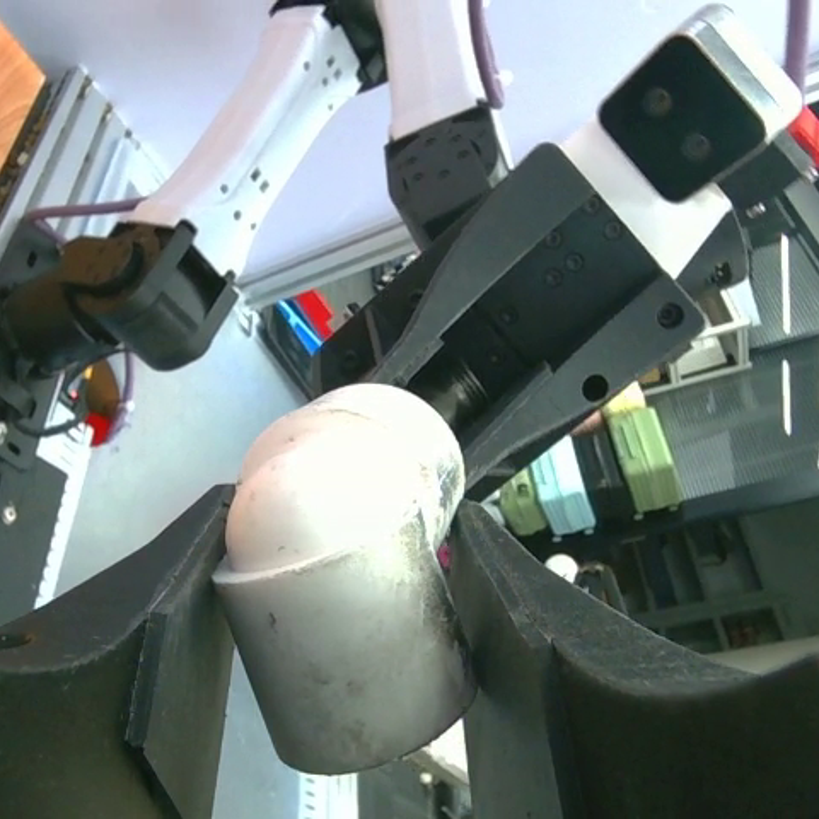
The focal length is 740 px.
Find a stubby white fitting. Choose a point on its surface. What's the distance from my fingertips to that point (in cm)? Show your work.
Where the fingertips would meet: pixel (347, 509), depth ≈ 14.9 cm
Stubby white fitting: pixel (350, 478), depth ≈ 10.9 cm
Forward = object depth - fingertip depth = 10.9 - 14.9 = -4.0 cm
Right of the fingertips ≈ 0.1 cm
Down from the fingertips ≈ -0.9 cm
Total distance = √(forward² + right² + down²) = √((-4.0)² + 0.1² + (-0.9)²) = 4.1 cm
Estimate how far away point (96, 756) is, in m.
0.062
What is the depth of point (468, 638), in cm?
11.3
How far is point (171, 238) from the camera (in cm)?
43.5
